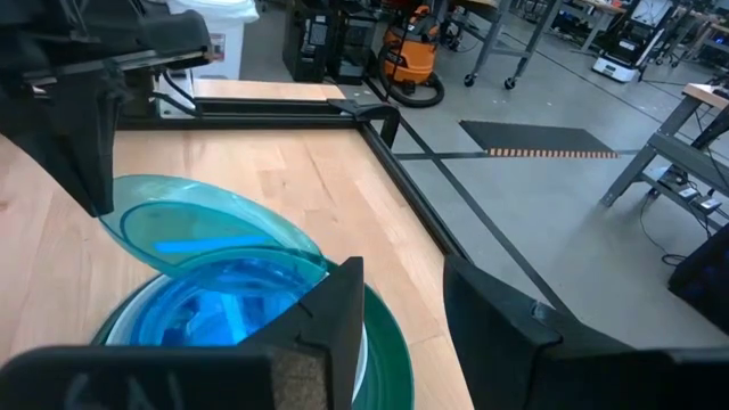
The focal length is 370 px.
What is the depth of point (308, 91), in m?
0.767
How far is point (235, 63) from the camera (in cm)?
240.5
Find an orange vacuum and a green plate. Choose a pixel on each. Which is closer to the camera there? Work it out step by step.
Orange vacuum: pixel (406, 58), depth ≈ 314.6 cm
Green plate: pixel (385, 391), depth ≈ 30.0 cm
Comparison: 30.0 < 314.6
Answer: green plate
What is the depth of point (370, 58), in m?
3.260
